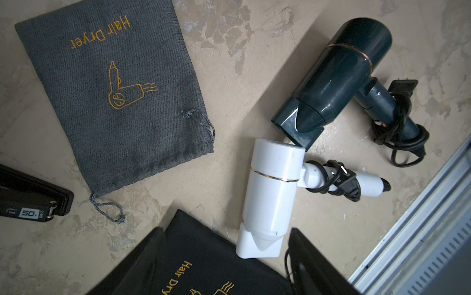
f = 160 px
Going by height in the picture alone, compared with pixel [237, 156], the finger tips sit lower.
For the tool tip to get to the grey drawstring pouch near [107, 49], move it 16.9 cm to the left, 9.3 cm up and 20.0 cm forward.
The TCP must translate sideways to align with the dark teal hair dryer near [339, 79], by 13.6 cm to the right.
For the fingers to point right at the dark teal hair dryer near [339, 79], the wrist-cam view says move up.
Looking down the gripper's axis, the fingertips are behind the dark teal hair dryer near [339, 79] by 14.9 cm.
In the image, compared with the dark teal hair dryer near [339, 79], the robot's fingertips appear lower.
